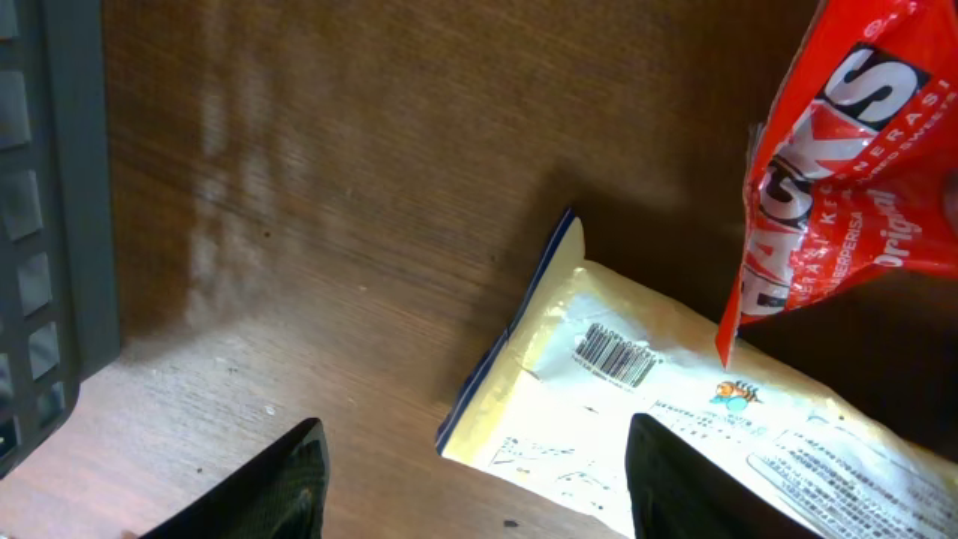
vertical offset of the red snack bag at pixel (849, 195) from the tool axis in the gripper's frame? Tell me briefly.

You'd move 30 millimeters up.

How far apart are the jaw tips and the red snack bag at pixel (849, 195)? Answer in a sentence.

Measured from the fingertips, the red snack bag at pixel (849, 195) is 129 millimeters away.

